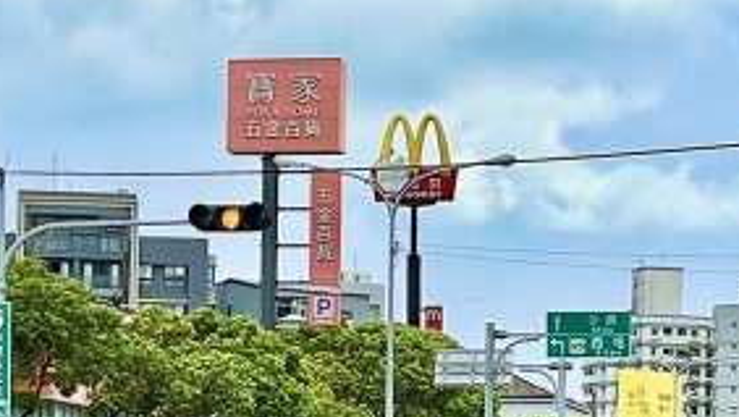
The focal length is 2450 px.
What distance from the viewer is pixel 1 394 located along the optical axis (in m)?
41.8

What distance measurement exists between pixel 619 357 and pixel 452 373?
4.71 meters

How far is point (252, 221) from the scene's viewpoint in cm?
3531

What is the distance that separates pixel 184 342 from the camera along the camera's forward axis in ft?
255

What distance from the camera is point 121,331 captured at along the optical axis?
225 feet

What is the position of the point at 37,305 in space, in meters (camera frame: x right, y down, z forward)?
(-8.60, 2.52, 63.45)

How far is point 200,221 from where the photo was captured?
1405 inches

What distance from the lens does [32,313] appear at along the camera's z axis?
6322 cm

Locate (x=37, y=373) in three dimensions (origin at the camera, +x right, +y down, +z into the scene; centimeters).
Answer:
(-884, 440, 6511)

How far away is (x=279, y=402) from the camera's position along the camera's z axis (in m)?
78.0

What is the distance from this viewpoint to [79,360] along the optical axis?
64692mm

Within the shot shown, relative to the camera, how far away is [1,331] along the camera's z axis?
133 feet

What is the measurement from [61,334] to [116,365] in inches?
173

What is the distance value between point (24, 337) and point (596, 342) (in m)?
15.5

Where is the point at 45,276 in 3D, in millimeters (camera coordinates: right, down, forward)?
(-8494, 1788, 64189)
